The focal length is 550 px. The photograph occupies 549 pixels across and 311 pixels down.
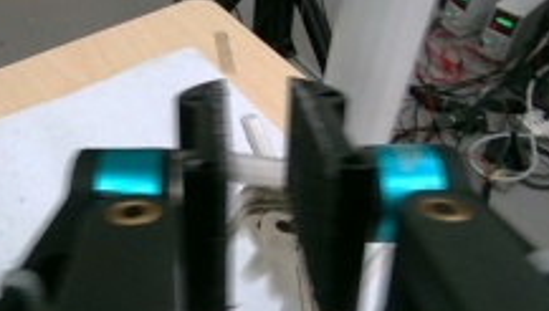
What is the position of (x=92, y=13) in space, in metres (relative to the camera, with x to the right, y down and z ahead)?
(-0.561, -0.437, 1.638)

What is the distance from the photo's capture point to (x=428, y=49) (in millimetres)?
1632

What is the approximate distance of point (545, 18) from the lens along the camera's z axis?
1375 millimetres

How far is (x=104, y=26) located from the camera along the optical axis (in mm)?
1596

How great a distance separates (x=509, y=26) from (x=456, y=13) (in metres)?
0.16

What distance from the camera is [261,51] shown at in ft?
1.74

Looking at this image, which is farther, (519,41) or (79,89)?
(519,41)

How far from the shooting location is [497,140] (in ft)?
4.53

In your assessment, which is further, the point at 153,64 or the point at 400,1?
the point at 153,64

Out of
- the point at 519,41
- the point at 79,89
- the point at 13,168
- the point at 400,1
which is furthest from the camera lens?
the point at 519,41

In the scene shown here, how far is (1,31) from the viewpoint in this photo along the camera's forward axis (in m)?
1.54

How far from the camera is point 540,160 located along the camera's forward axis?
1331 millimetres

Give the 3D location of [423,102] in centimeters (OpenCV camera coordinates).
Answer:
(38.0, -13.7, 147.3)

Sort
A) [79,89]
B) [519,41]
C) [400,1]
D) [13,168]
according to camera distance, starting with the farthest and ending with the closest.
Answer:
[519,41] → [79,89] → [13,168] → [400,1]

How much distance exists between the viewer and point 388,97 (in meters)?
0.14

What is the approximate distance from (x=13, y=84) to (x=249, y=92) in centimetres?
21.3

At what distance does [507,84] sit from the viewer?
57.49 inches

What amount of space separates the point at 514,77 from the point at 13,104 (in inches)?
51.14

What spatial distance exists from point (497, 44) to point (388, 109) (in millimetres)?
1579

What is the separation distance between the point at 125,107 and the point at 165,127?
42 mm

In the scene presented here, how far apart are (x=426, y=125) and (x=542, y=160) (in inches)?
10.48

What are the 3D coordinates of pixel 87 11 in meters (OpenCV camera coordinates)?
(-0.579, -0.446, 1.643)
